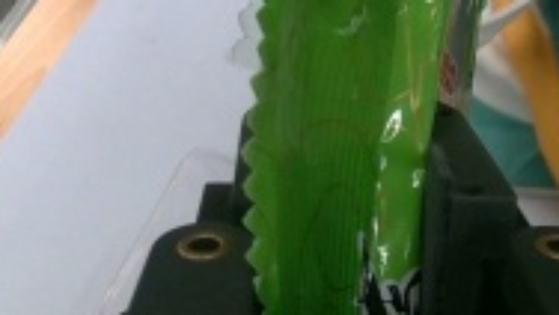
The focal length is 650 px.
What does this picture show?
A shiny green wrapper with a zigzag edge sits between the dark jaws of a gripper, with a pale surface behind it.

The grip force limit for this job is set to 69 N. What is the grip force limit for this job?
The grip force limit is 69 N.

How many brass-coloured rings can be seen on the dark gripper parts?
Two rings

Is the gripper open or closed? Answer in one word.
Open

Depth reading at the spot at (x=358, y=34) (mm)?
88 millimeters.

